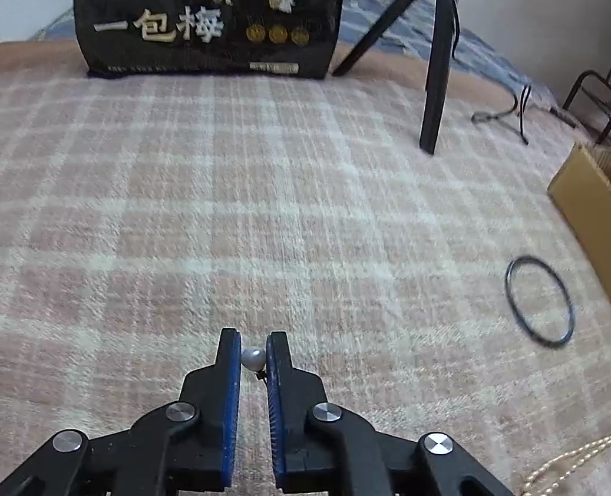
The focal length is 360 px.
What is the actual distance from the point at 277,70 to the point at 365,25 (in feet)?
1.303

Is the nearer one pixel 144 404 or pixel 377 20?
pixel 144 404

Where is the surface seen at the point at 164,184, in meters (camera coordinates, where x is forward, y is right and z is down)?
(0.196, -0.081, -0.037)

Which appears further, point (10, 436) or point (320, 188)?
point (320, 188)

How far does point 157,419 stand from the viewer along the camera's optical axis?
0.232ft

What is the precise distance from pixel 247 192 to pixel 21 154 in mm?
161

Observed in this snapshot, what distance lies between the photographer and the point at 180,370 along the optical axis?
136 millimetres

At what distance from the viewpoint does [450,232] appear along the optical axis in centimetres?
22.7

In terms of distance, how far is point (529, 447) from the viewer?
0.474ft

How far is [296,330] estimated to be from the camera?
0.161 metres

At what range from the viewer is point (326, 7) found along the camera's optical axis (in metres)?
0.273

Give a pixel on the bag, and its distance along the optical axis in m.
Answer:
(210, 1), 0.245 m

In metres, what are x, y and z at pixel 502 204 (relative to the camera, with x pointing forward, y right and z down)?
(0.266, 0.163, -0.035)

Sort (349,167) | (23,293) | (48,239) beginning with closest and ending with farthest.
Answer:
1. (23,293)
2. (48,239)
3. (349,167)

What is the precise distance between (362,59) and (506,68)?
0.528 m

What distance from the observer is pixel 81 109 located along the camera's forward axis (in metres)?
0.227

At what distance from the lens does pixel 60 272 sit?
5.73 inches

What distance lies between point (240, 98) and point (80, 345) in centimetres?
22.2
